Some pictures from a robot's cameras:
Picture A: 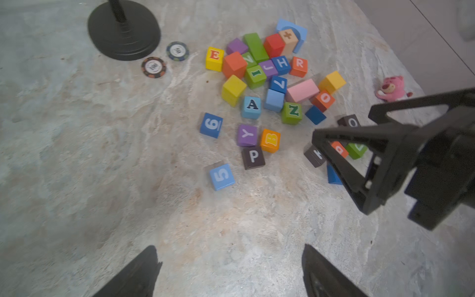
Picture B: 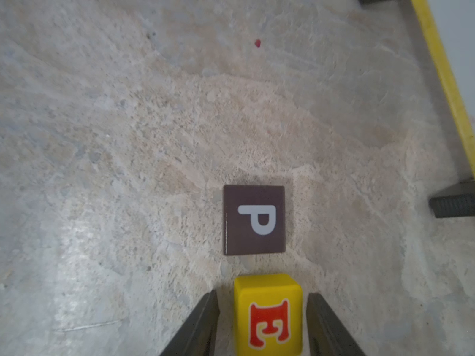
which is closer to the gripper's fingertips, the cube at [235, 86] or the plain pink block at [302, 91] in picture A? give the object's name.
The cube
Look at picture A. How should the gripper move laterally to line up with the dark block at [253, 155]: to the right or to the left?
Right
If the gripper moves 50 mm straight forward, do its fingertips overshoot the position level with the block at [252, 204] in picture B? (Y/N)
Y
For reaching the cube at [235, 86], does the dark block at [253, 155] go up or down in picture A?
Up
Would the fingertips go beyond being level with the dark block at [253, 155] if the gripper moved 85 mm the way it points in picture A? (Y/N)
N
